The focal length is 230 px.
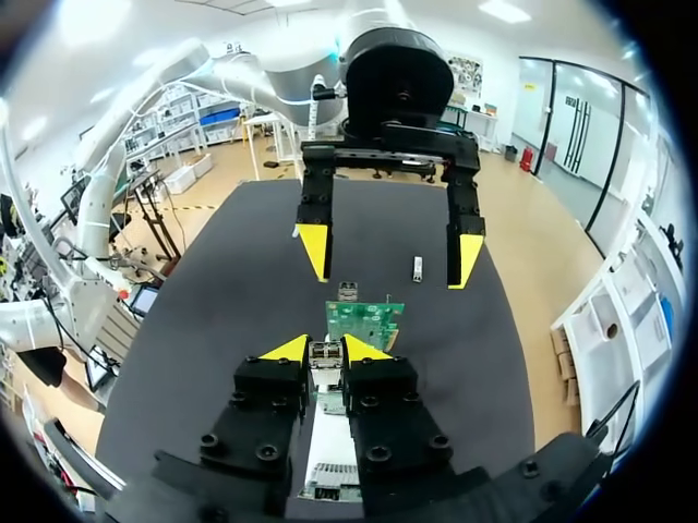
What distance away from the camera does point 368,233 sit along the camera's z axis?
48.1 cm

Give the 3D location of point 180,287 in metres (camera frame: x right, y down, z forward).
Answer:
(-0.305, 0.067, 0.383)

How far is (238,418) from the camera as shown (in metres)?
0.061

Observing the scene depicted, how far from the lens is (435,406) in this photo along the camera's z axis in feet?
0.748

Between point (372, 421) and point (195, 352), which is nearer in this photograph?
point (372, 421)

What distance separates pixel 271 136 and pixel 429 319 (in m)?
4.327

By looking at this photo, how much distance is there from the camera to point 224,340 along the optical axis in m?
0.308

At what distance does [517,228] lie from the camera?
5.584ft

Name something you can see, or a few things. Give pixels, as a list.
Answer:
- small silver optical module (323, 356)

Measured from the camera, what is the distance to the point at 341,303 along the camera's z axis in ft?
0.607

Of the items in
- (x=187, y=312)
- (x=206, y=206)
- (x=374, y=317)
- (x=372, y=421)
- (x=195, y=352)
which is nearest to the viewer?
(x=372, y=421)

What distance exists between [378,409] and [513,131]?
577.4cm

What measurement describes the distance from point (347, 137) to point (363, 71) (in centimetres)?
6.3

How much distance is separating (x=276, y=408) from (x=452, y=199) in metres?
0.165

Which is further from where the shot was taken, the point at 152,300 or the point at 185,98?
the point at 185,98

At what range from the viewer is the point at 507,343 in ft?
0.900

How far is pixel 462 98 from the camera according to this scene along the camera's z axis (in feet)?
10.356

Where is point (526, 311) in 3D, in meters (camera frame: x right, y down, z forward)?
(1.264, 0.379, 1.083)
